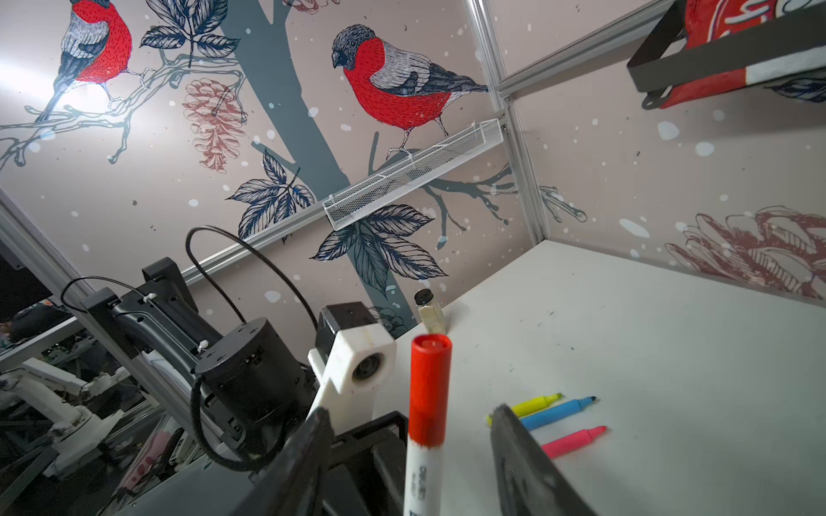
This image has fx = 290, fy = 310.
**Which direction, right or left, would a robot push the red pen cap located at (x=431, y=346) to get it to the pink pen located at (x=560, y=446)?**
Right.

**Does the width of the red pen cap located at (x=431, y=346) fall short of 30mm?**
Yes.

**Is the red pen cap located at (x=431, y=346) supposed to come closer to the camera or go farther from the camera to get to the yellow pen located at (x=537, y=403)?**
Farther.

**Moving the pink pen located at (x=560, y=446) toward the red pen cap located at (x=431, y=346): up or down, as seen in the picture?**
Up.

**To reach where the pink pen located at (x=560, y=446) sits, must the red pen cap located at (x=431, y=346) move closer to the camera or farther from the camera?**
Farther.

